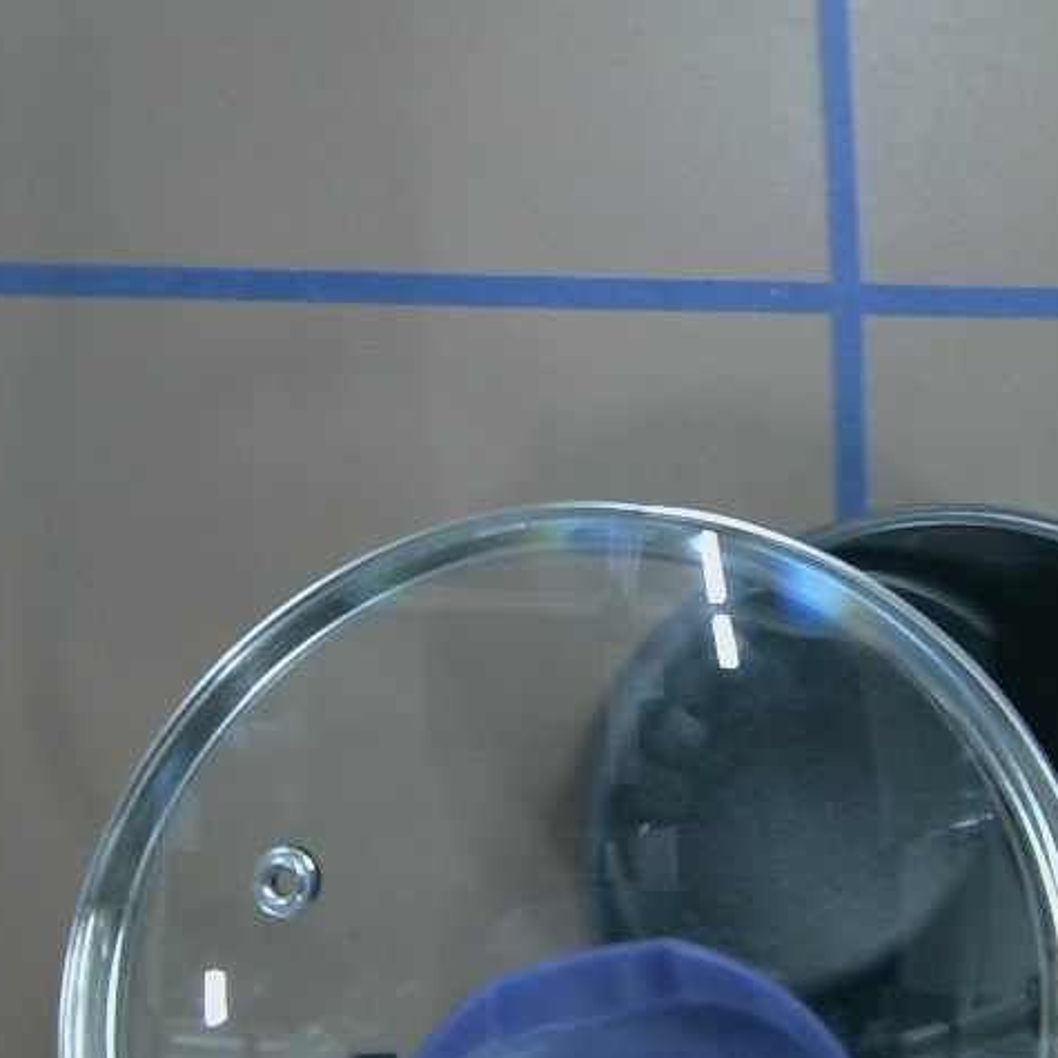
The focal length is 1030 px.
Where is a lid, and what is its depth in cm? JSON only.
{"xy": [733, 689], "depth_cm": 24.4}
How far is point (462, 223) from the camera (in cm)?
32.2
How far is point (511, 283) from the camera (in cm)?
32.2
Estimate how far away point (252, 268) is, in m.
0.32
